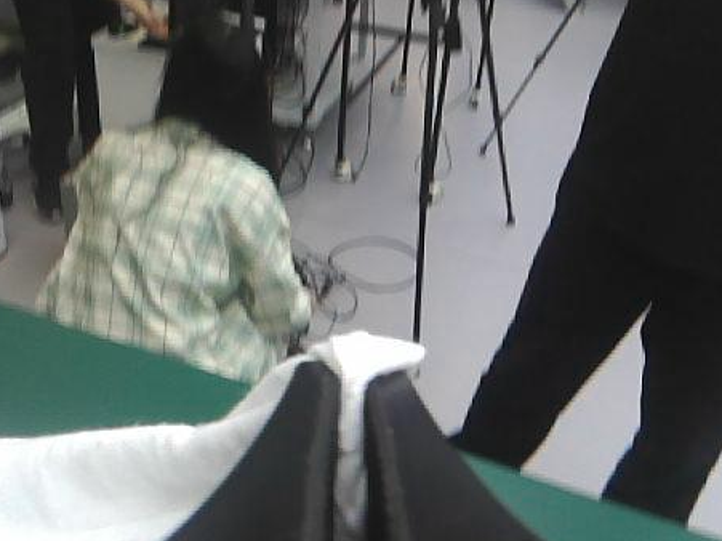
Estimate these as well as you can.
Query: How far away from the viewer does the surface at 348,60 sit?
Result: 2.95 m.
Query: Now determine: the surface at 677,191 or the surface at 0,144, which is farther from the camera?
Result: The surface at 0,144.
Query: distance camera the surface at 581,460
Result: 1.95 m.
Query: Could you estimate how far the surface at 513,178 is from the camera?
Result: 3.10 m.
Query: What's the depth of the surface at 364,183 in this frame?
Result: 2.98 m.
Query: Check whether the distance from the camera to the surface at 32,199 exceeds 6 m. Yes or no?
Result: No.
